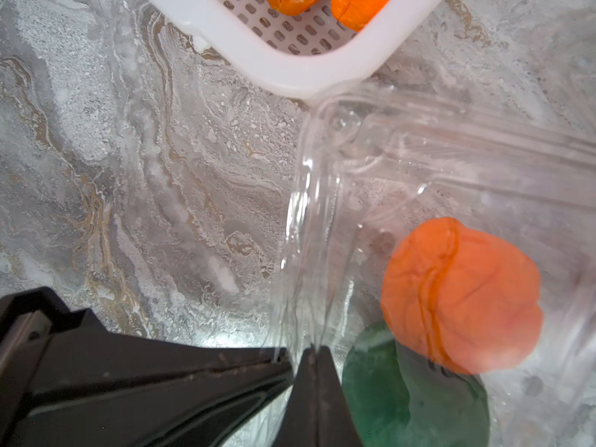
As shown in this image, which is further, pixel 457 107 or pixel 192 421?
pixel 457 107

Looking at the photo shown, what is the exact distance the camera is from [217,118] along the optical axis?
0.20m

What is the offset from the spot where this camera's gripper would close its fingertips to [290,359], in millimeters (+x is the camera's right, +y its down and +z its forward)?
(-9, 3, 9)

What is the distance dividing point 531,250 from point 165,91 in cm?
30.6

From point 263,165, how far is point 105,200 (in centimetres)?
13.3

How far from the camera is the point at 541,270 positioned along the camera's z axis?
0.17 m

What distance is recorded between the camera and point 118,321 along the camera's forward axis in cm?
20.7

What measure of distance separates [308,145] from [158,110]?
12.7 centimetres

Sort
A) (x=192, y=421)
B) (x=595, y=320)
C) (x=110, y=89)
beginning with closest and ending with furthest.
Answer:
(x=192, y=421) < (x=595, y=320) < (x=110, y=89)

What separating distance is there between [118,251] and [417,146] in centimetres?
24.7

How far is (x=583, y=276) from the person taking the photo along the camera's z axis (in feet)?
0.55

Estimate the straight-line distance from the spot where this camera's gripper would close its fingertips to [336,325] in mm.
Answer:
97

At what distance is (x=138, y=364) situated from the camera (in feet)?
0.28

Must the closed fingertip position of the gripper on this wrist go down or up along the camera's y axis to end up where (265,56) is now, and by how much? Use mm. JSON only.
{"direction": "up", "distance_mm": 107}

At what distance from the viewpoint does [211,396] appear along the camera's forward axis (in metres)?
0.09

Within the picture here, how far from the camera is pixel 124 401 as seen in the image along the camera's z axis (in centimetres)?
7.7

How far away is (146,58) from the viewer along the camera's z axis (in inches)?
8.44

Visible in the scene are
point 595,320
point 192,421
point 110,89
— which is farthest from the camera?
point 110,89

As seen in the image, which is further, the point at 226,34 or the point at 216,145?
the point at 216,145

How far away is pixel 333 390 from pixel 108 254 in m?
0.21

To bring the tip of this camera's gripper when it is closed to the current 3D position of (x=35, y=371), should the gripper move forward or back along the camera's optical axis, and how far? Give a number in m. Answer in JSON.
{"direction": "back", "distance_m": 0.017}

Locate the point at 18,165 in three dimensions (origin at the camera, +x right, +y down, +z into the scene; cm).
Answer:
(-23.3, -4.5, 22.3)

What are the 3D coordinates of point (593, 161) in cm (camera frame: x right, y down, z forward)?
(21.8, -4.2, 17.1)

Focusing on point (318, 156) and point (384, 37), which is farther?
point (318, 156)

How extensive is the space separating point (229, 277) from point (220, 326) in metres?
0.04

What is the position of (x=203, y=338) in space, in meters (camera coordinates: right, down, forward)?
(-0.072, 0.082, 0.199)

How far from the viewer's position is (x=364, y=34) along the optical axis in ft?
0.33
